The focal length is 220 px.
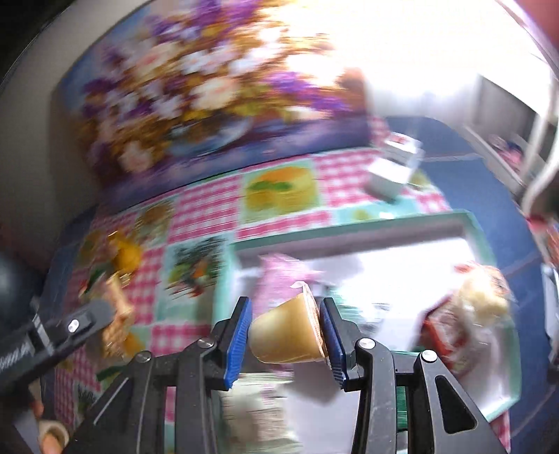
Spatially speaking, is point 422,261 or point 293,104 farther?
point 293,104

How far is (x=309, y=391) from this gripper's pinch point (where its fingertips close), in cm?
10.0

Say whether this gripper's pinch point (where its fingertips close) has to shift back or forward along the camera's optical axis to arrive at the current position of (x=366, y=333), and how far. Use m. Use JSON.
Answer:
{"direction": "forward", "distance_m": 0.023}

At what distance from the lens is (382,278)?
0.203 m

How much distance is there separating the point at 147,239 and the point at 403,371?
1.271 feet

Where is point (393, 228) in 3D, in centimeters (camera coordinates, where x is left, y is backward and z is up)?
(-12.2, -21.5, 1.9)

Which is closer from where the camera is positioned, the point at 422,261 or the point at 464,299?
the point at 464,299

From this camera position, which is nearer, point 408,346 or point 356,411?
point 356,411

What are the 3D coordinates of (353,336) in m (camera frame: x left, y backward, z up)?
(-0.031, -0.085, -0.040)

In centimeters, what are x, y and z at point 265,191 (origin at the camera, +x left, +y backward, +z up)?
(2.7, -31.4, 8.2)

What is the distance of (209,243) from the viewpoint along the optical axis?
0.281 meters

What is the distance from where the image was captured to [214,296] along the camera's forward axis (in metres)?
0.236

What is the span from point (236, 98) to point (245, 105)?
0.020m

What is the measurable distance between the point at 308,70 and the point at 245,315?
34.2 centimetres

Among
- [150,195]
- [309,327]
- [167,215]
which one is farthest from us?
[150,195]

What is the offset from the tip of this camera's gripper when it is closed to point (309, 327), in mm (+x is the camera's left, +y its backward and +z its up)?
(-11, 35, -2)

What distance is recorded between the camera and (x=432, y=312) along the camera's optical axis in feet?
0.479

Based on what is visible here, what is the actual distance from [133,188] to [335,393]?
49.8 centimetres

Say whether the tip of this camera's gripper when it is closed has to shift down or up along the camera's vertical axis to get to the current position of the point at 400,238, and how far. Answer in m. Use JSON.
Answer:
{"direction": "up", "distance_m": 0.045}

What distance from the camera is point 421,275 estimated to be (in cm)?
19.2

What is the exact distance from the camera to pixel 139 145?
31.2 centimetres

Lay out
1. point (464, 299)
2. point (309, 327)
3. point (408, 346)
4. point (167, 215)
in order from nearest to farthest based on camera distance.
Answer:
1. point (309, 327)
2. point (464, 299)
3. point (408, 346)
4. point (167, 215)

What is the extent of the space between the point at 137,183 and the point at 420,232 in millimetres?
504

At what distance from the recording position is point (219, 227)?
293 millimetres

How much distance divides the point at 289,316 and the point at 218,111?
0.334m

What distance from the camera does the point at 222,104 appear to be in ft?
0.925

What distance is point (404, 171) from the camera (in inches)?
9.44
